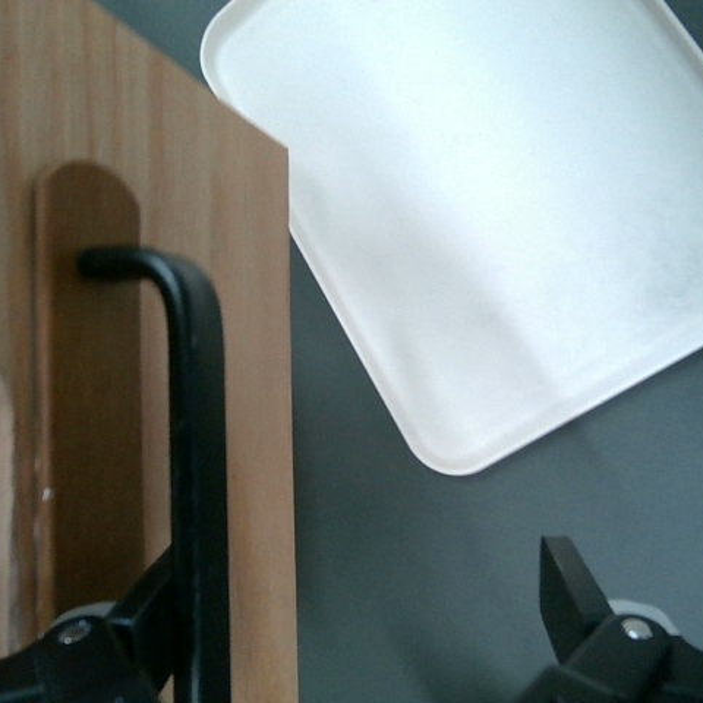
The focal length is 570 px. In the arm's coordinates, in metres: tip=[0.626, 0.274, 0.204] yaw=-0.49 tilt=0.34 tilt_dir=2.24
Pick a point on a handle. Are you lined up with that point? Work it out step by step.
Handle: pixel (201, 441)
Where the gripper would land: (497, 434)
Error right in the image ≈ -0.021 m
Error up in the image ≈ 0.034 m
Image right, in the arm's axes = (cos(yaw), sin(yaw)) = (cos(-0.49), sin(-0.49)) = (0.882, -0.471)
Image up, in the arm's axes = (-sin(yaw), cos(yaw)) = (0.471, 0.882)
Move = error right * image right + error up * image up = -0.021 * (0.882, -0.471) + 0.034 * (0.471, 0.882) = (-0.003, 0.040) m
New position = tip + move = (0.626, 0.274) + (-0.003, 0.040) = (0.623, 0.314) m
Distance to move = sqrt((-0.003)^2 + 0.040^2) = 0.040 m
Lined up (within 0.02 m)? 0.040 >= 0.02, so no
